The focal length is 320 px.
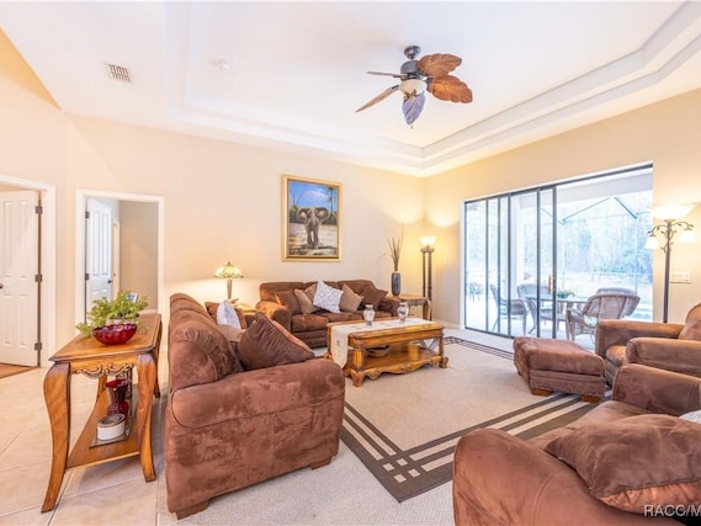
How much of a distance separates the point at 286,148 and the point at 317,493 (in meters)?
4.56

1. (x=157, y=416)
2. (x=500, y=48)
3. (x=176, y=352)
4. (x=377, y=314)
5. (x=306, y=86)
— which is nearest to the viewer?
(x=176, y=352)

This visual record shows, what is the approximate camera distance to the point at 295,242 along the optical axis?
17.4 ft

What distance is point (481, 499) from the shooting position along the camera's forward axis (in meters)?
1.05

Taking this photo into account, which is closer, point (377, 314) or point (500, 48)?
point (500, 48)

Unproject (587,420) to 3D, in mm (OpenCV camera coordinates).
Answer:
(1222, 818, 1685)

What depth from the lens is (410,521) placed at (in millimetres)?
1578

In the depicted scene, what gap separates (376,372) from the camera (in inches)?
129

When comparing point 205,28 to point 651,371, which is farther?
point 205,28

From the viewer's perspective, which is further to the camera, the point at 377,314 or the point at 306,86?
the point at 377,314

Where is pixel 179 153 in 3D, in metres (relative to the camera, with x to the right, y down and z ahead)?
(-2.43, -1.55, 4.41)

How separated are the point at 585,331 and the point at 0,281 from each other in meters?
7.60

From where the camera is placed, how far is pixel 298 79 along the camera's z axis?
11.9 feet

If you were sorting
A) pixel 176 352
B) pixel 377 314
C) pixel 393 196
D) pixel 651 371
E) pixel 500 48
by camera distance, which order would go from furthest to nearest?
1. pixel 393 196
2. pixel 377 314
3. pixel 500 48
4. pixel 651 371
5. pixel 176 352

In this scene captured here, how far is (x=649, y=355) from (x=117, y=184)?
5.77 m

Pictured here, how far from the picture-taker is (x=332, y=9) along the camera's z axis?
260 cm

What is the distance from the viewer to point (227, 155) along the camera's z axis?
187 inches

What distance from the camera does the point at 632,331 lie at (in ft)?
10.1

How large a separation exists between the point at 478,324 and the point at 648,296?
237 cm

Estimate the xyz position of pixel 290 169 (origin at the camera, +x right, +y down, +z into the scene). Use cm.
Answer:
(-102, -155, 525)

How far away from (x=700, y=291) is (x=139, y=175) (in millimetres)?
6628

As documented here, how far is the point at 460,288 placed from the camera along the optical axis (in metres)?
5.99

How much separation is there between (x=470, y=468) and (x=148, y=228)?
776 cm
